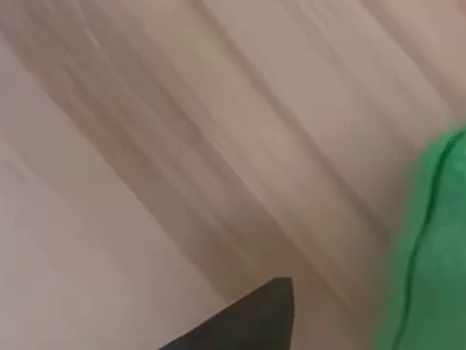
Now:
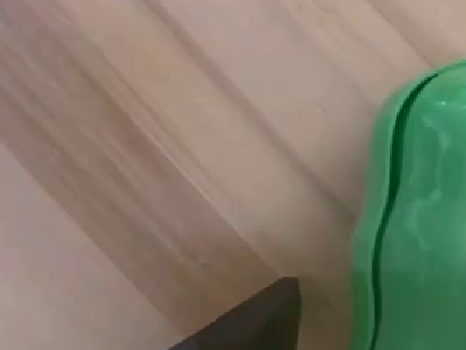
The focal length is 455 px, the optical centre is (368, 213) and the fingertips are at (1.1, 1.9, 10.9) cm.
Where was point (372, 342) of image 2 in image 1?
[399, 330]
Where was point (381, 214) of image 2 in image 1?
[416, 236]
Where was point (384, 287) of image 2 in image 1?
[414, 292]
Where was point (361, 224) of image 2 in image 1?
[398, 241]
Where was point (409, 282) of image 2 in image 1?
[432, 286]
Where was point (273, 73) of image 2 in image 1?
[325, 105]
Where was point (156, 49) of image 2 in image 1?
[228, 79]
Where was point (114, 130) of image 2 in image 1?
[188, 142]
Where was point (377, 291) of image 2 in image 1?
[406, 292]
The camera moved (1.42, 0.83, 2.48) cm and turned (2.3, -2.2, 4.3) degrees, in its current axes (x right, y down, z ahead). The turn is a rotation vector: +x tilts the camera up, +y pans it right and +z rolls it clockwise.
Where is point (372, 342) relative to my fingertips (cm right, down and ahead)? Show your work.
Same point in image 1: (399, 330)
Lens distortion: small
With the camera's turn undone = (399, 330) rotated by (-2.3, 2.2, -4.3) degrees = (427, 347)
Shift in x = 427 − 372 = 55 px
Pixels from centre = 427 − 368 = 59 px
Depth = (focal length × move right − pixels from centre × move ahead) / shift = (455 × 1.42 − 59 × 2.48) / 55 = (646.1 − 146.32) / 55 = 499.78 / 55 = 9.1 cm
Right of the camera = (x − centre x) × depth / focal length = (372 − 368) × 9.1 / 455 = 0.1 cm
Down from the camera = (y − centre y) × depth / focal length = (342 − 213) × 9.1 / 455 = 2.6 cm
Offset = (right, down, depth) − fingertips = (0.1, 2.6, 9.1) − (1.1, 1.9, 10.9) = (-1.0, 0.7, -1.8) cm
If I closed now, would that point be between the fingertips? yes
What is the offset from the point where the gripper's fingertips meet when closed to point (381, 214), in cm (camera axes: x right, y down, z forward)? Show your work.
Same point in image 1: (416, 236)
Lens distortion: small
With the camera's turn undone = (416, 236) rotated by (-2.3, 2.2, -4.3) degrees = (436, 250)
Shift in x = 436 − 381 = 55 px
Pixels from centre = 436 − 368 = 68 px
Depth = (focal length × move right − pixels from centre × move ahead) / shift = (455 × 1.42 − 68 × 2.48) / 55 = (646.1 − 168.64) / 55 = 477.46 / 55 = 8.7 cm
Right of the camera = (x − centre x) × depth / focal length = (381 − 368) × 8.7 / 455 = 0.2 cm
Down from the camera = (y − centre y) × depth / focal length = (214 − 213) × 8.7 / 455 = 0.0 cm
Offset = (right, down, depth) − fingertips = (0.2, 0.0, 8.7) − (1.1, 1.9, 10.9) = (-0.9, -1.9, -2.2) cm
If I closed now, would that point be between the fingertips? no
